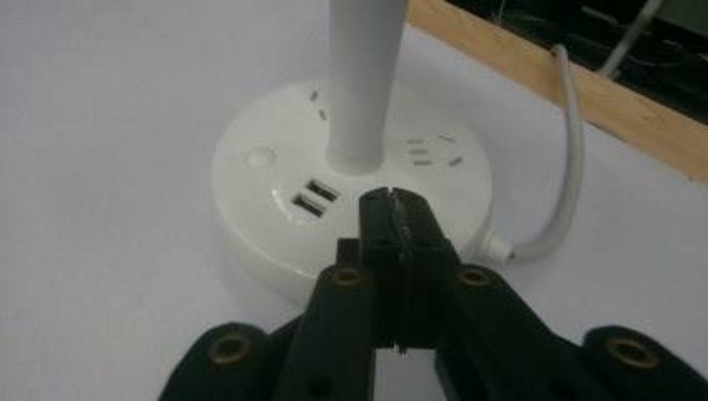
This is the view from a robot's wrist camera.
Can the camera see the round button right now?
yes
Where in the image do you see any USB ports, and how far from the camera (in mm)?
309,204, 135 mm
